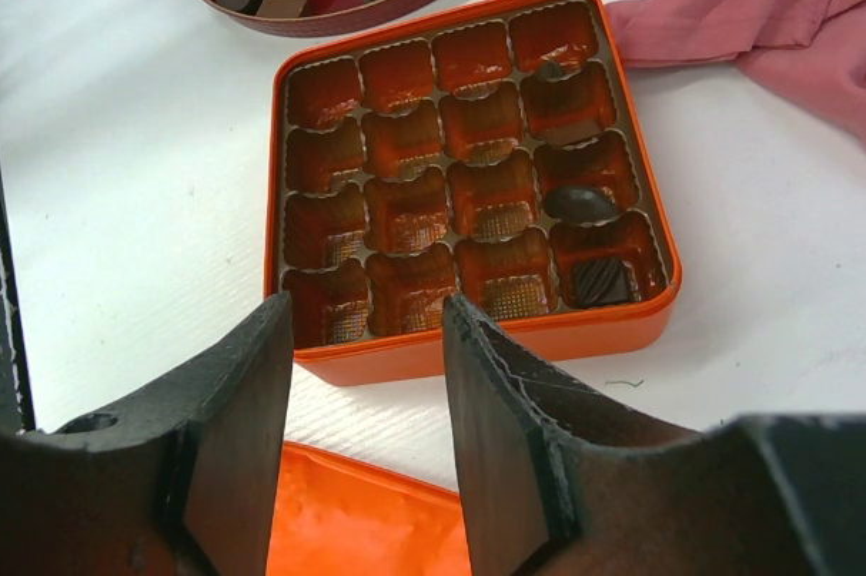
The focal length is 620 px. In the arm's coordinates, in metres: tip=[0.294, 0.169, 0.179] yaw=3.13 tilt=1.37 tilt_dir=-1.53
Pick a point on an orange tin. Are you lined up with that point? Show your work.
Orange tin: pixel (431, 134)
Spot straight below the gripper: (468, 426)
Error right in the picture ≈ -0.005 m
Error up in the picture ≈ 0.154 m
Picture right, in the arm's axes = (cos(yaw), sin(yaw)) = (cos(3.13), sin(3.13)) = (-1.000, 0.012)
Picture up, in the arm's axes = (-sin(yaw), cos(yaw)) = (-0.012, -1.000)
Move = error right × picture right + error up × picture up = -0.005 × (-1.000, 0.012) + 0.154 × (-0.012, -1.000) = (0.003, -0.154) m
Target = tip + move = (0.294, 0.169) + (0.003, -0.154) = (0.297, 0.015) m
Length of the move = √(0.003² + (-0.154)²) = 0.154 m
Lined up (within 0.02 m)? 0.154 ≥ 0.02, so no
